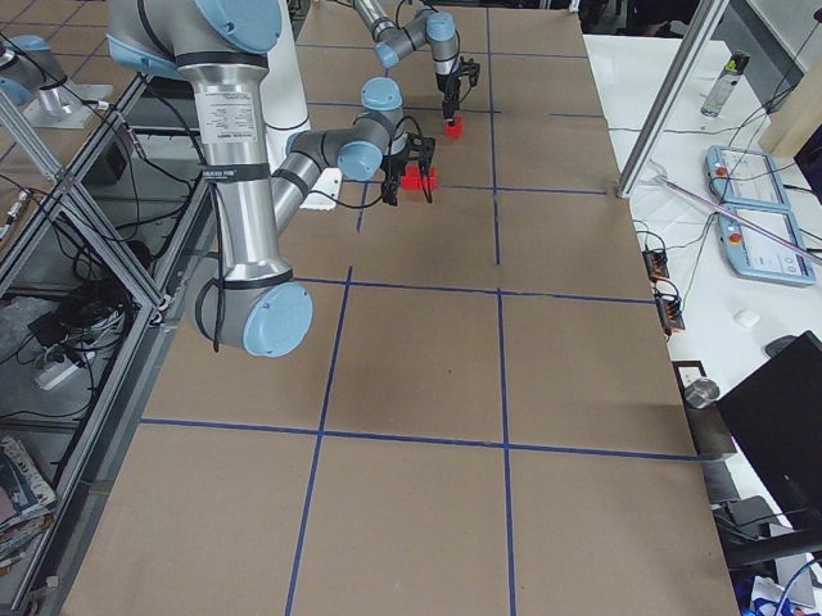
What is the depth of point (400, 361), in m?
1.121
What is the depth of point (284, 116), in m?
1.243
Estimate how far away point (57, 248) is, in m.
2.260
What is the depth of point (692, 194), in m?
1.582
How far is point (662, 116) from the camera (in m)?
1.204
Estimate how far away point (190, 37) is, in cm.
57.4
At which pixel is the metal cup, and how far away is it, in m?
(699, 392), 1.086 m
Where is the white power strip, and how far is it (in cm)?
(57, 374), 188.0 cm
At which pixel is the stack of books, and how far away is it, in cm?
(27, 501), 153.2 cm
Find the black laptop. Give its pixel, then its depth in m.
(773, 412), 0.857 m
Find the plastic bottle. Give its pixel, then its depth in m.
(735, 68), 1.721 m
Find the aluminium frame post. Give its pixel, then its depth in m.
(703, 28), 1.031 m
